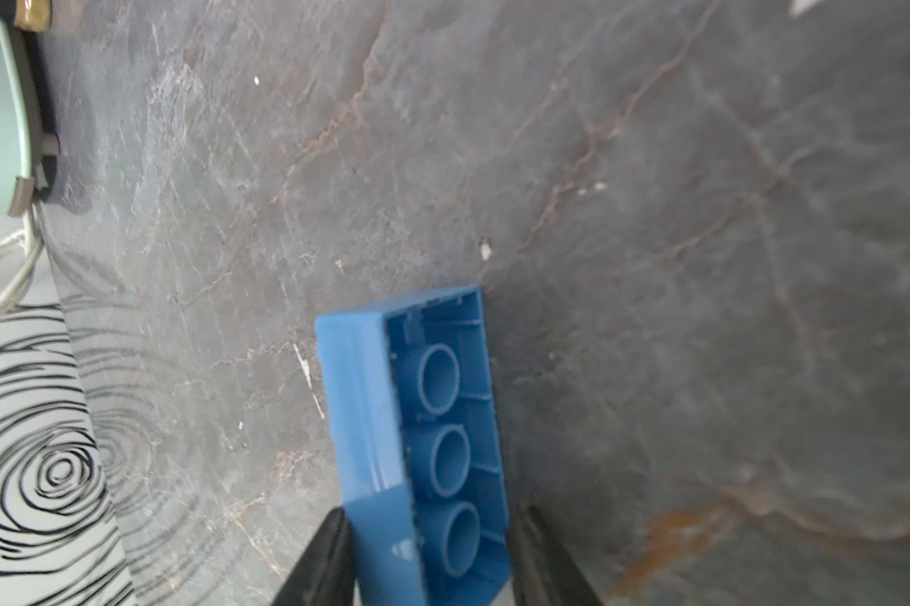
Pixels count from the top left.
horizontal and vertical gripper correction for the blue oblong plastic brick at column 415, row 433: 2 millimetres left and 26 millimetres up
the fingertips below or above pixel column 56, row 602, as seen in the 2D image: above
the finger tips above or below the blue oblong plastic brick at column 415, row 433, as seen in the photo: below
